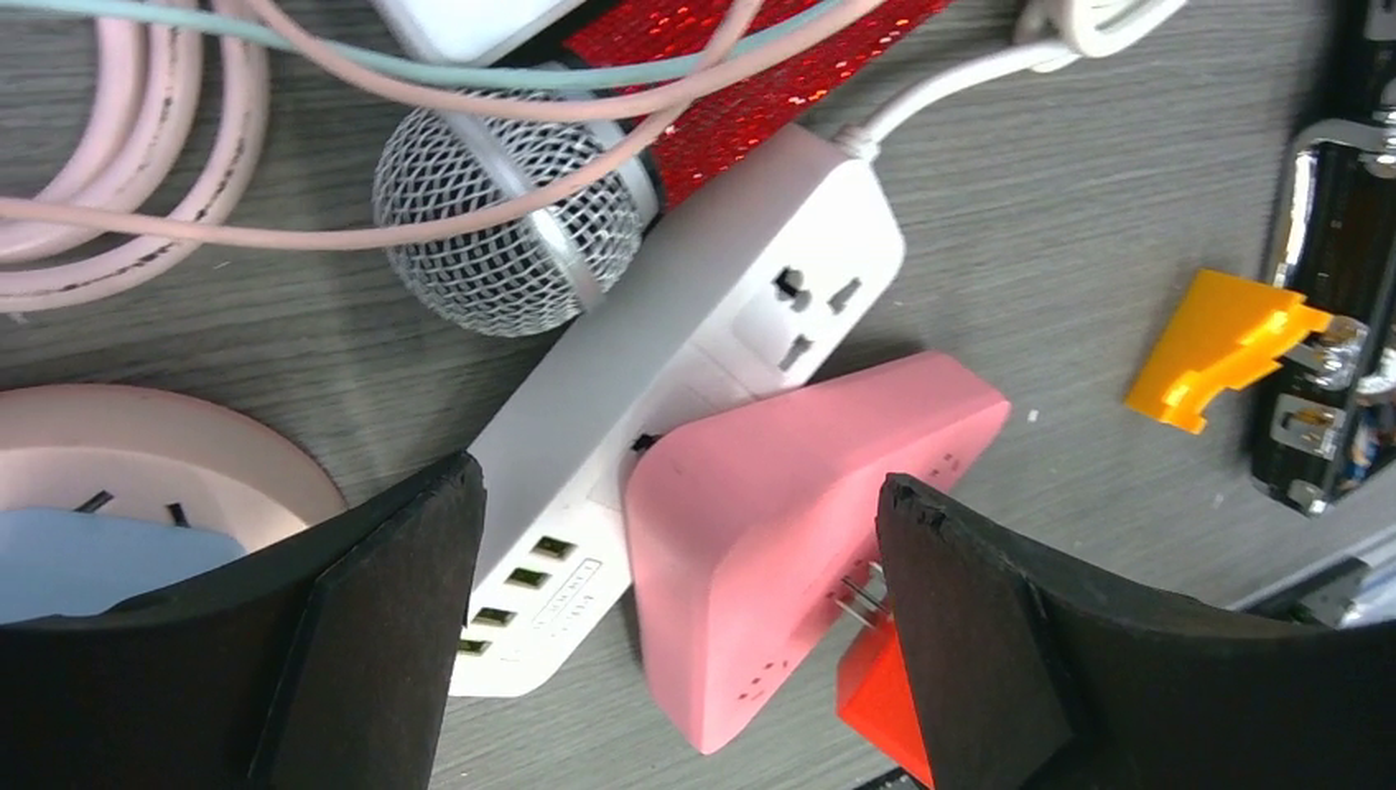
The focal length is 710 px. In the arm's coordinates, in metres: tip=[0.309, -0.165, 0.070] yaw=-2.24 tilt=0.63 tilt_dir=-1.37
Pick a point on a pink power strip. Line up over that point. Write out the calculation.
Pink power strip: at (753, 486)
Going straight down, the gripper lands at: (682, 484)
Offset right in the picture ≈ 0.014 m
Offset up in the picture ≈ 0.000 m
Picture right, in the arm's axes = (cos(yaw), sin(yaw)) = (cos(-2.24), sin(-2.24)) = (-0.620, -0.784)
Picture up, in the arm's axes = (-sin(yaw), cos(yaw)) = (0.784, -0.620)
Move = offset right * picture right + offset up * picture up = 0.014 * (-0.620, -0.784) + 0.000 * (0.784, -0.620) = (-0.009, -0.011) m
Goal = tip + move = (0.309, -0.165) + (-0.009, -0.011) = (0.300, -0.176) m
Length of the move = sqrt((-0.009)^2 + (-0.011)^2) = 0.014 m
Already lined up (within 0.02 m)? 0.014 < 0.02, so yes
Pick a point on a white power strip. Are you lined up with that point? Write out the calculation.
White power strip: at (767, 262)
Going straight down, the gripper lands at: (682, 484)
Offset right in the picture ≈ 0.027 m
Offset up in the picture ≈ 0.042 m
Picture right, in the arm's axes = (cos(yaw), sin(yaw)) = (cos(-2.24), sin(-2.24)) = (-0.620, -0.784)
Picture up, in the arm's axes = (-sin(yaw), cos(yaw)) = (0.784, -0.620)
Move = offset right * picture right + offset up * picture up = 0.027 * (-0.620, -0.784) + 0.042 * (0.784, -0.620) = (0.016, -0.047) m
Goal = tip + move = (0.309, -0.165) + (0.016, -0.047) = (0.325, -0.212) m
Length of the move = sqrt(0.016^2 + (-0.047)^2) = 0.050 m
Lined up (within 0.02 m)? 0.050 >= 0.02, so no
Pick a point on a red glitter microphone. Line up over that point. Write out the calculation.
Red glitter microphone: at (608, 40)
Going straight down, the gripper lands at: (682, 484)
Offset right in the picture ≈ -0.006 m
Offset up in the picture ≈ 0.085 m
Picture right, in the arm's axes = (cos(yaw), sin(yaw)) = (cos(-2.24), sin(-2.24)) = (-0.620, -0.784)
Picture up, in the arm's axes = (-sin(yaw), cos(yaw)) = (0.784, -0.620)
Move = offset right * picture right + offset up * picture up = -0.006 * (-0.620, -0.784) + 0.085 * (0.784, -0.620) = (0.070, -0.048) m
Goal = tip + move = (0.309, -0.165) + (0.070, -0.048) = (0.379, -0.213) m
Length of the move = sqrt(0.070^2 + (-0.048)^2) = 0.085 m
Already lined up (within 0.02 m)? 0.085 >= 0.02, so no
